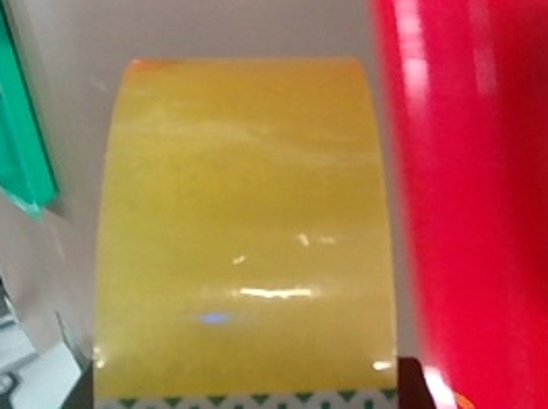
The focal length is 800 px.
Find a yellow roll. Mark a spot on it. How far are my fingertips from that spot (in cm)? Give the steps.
Where the fingertips would meet: pixel (262, 399), depth ~ 16.4 cm
Yellow roll: pixel (245, 315), depth ~ 13.7 cm
Forward = object depth - fingertip depth = 13.7 - 16.4 = -2.7 cm
Right of the fingertips ~ -0.1 cm
Down from the fingertips ~ -2.4 cm
Distance = sqrt(forward**2 + right**2 + down**2) = sqrt((-2.7)**2 + (-0.1)**2 + (-2.4)**2) = 3.6 cm
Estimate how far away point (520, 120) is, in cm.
27.5
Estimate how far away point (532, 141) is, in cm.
27.3
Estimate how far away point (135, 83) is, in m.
0.160
